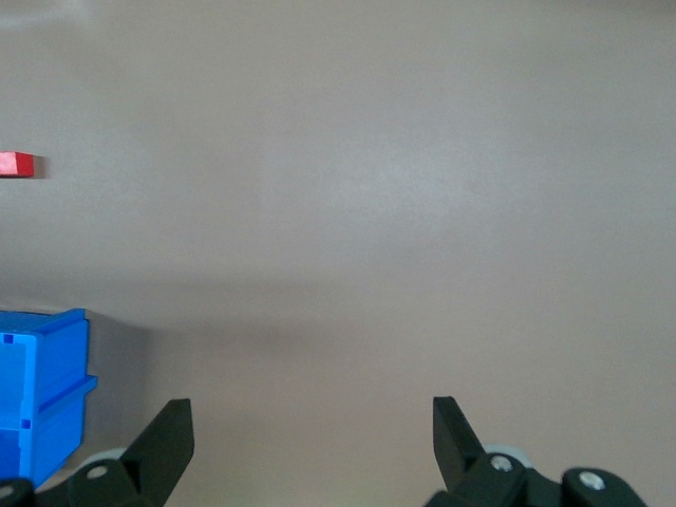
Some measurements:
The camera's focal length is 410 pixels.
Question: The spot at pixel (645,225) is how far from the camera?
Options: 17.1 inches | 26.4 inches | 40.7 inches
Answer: 26.4 inches

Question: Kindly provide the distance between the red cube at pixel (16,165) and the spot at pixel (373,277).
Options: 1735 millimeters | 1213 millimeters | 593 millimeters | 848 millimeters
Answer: 593 millimeters

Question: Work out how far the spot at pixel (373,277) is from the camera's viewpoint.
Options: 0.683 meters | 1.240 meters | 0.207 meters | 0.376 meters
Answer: 0.683 meters

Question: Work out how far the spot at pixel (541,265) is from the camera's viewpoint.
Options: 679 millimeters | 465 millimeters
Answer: 679 millimeters

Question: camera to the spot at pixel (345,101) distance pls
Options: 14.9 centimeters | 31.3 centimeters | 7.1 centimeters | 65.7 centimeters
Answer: 65.7 centimeters

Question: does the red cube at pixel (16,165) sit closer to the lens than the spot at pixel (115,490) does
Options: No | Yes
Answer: No

